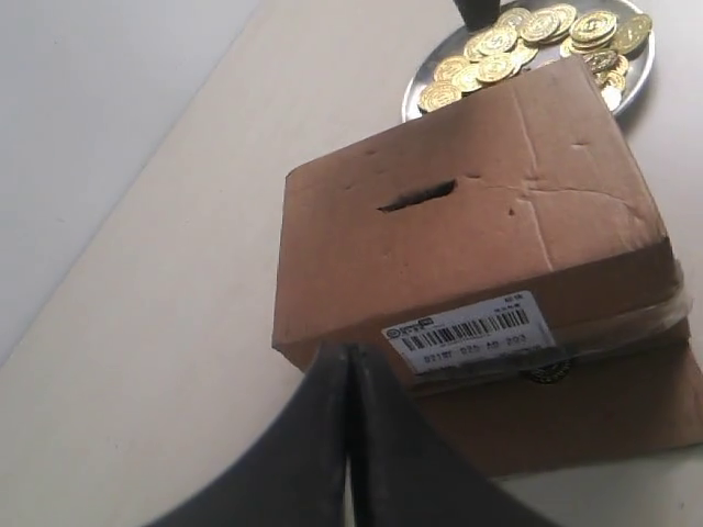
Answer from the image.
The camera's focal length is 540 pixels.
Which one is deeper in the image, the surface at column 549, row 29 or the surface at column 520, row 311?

The surface at column 549, row 29

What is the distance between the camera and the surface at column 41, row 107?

61.3 cm

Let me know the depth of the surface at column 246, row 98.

68.4 cm

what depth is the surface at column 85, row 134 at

65.7 cm

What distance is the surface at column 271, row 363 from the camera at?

42.5 cm

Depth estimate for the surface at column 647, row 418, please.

28.3 cm

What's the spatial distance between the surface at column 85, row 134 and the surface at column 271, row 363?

41.3 cm

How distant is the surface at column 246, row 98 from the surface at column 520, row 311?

52.2 cm

